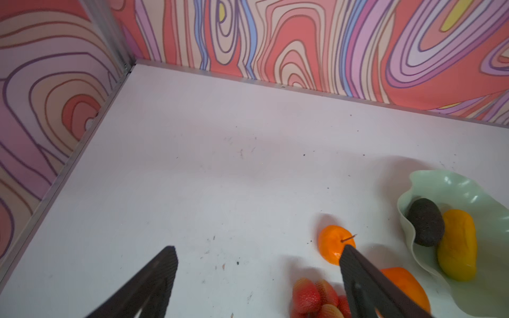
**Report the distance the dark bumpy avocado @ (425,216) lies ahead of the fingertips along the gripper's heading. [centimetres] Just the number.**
17.9

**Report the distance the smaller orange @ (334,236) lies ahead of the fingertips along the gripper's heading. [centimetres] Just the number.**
14.6

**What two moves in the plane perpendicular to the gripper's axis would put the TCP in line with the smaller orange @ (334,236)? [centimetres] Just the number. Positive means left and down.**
-13.4, 15.7

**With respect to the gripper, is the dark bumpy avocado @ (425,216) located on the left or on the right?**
right

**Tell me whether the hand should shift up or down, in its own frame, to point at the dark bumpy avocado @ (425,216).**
down

